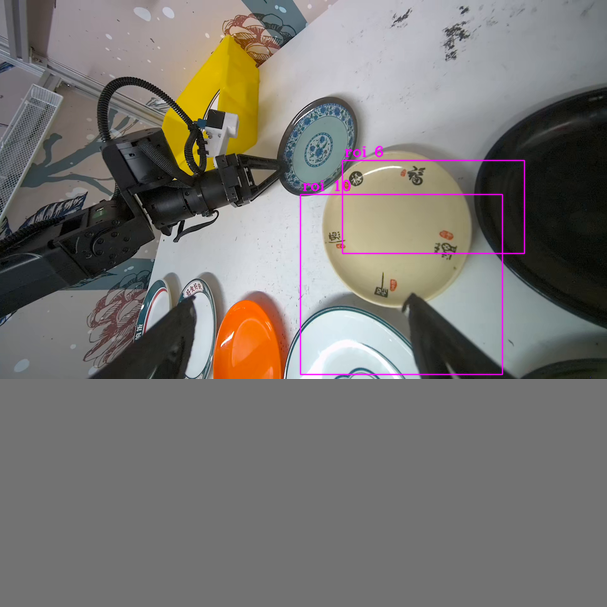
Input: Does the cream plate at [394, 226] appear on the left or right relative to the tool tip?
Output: right
